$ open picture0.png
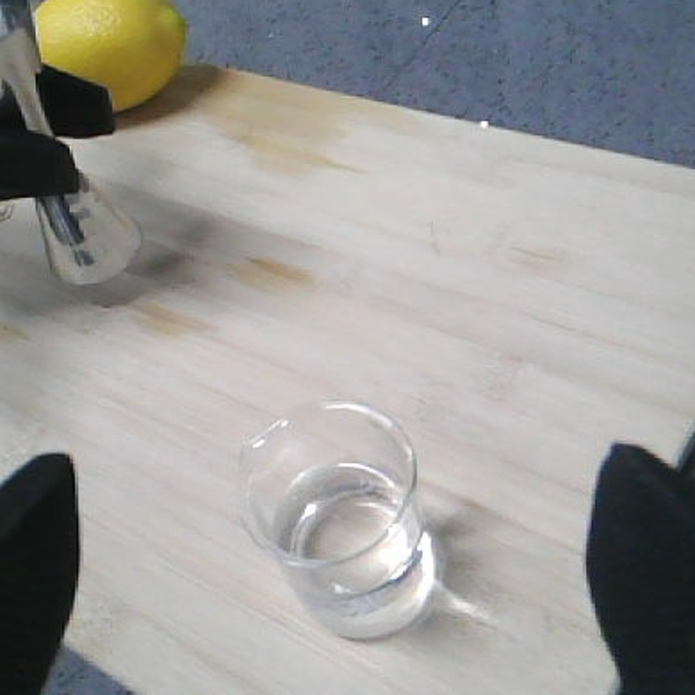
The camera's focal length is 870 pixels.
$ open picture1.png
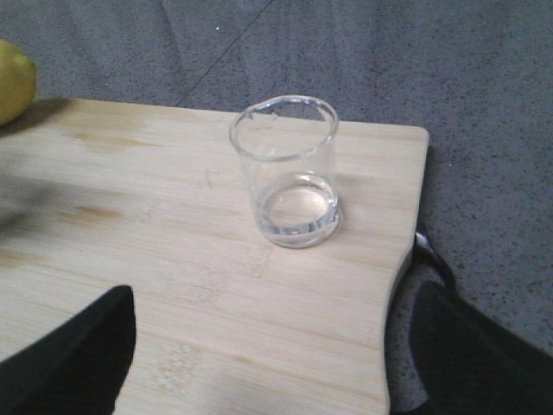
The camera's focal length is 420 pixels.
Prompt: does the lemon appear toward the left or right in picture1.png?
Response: left

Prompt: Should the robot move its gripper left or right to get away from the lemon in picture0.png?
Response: right

